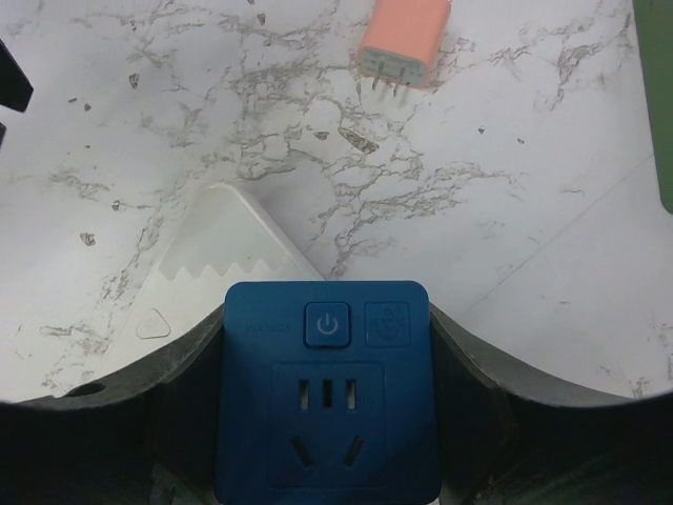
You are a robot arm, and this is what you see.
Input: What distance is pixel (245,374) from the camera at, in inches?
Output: 4.4 inches
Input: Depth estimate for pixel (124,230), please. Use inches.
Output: 9.4 inches
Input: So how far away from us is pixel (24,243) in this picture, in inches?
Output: 9.5 inches
